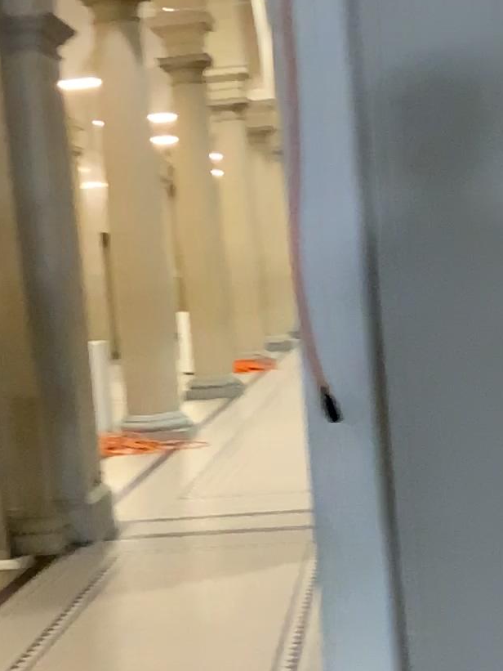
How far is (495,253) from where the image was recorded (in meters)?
2.75

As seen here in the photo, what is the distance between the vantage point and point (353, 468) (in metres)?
2.93

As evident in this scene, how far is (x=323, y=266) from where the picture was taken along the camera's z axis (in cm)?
294

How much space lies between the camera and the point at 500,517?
2.78 metres

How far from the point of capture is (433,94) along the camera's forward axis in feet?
9.02

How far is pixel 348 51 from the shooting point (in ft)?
9.26

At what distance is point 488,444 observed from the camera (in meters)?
2.78

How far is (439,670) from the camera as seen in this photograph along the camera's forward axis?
2.82m

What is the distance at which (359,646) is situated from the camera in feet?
9.70
